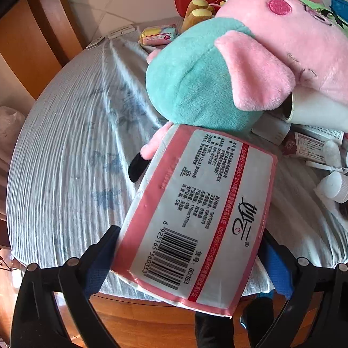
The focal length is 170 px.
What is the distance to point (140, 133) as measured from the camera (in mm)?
178

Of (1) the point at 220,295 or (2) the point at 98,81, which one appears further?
(2) the point at 98,81

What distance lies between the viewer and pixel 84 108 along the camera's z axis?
0.224 metres

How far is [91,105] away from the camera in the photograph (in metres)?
0.223

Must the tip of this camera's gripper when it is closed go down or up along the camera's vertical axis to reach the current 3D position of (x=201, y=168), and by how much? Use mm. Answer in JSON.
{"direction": "up", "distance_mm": 42}

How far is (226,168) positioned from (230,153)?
0.011 meters

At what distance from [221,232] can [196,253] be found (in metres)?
0.017

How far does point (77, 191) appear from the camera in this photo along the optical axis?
0.545 ft

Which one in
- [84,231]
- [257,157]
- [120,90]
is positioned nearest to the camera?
[257,157]

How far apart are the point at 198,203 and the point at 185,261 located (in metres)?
0.031

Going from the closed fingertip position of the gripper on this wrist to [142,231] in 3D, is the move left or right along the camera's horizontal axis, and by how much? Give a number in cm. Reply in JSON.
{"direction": "left", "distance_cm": 2.6}

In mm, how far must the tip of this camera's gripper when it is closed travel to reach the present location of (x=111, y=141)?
126

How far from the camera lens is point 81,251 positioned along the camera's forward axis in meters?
0.140

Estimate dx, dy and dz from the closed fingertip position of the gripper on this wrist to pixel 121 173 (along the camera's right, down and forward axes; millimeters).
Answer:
(-63, -40, 35)

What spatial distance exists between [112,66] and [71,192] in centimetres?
26.2

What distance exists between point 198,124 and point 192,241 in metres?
0.074

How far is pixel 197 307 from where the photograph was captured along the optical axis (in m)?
0.064

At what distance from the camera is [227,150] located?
0.097 metres

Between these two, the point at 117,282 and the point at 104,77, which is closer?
the point at 117,282

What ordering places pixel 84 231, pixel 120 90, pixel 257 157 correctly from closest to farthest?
pixel 257 157 → pixel 84 231 → pixel 120 90

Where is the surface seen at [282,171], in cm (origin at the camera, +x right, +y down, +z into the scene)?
(10.2, -0.4, 13.2)

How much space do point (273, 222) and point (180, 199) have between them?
0.085 meters

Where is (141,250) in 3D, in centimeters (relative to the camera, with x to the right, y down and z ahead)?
(-1.8, 3.9, 7.9)

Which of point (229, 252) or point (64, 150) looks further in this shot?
point (64, 150)

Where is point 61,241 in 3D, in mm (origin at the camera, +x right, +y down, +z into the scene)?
(-132, 75, 147)

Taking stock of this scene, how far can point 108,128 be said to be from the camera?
0.193 meters

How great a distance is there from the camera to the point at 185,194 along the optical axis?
0.088 meters
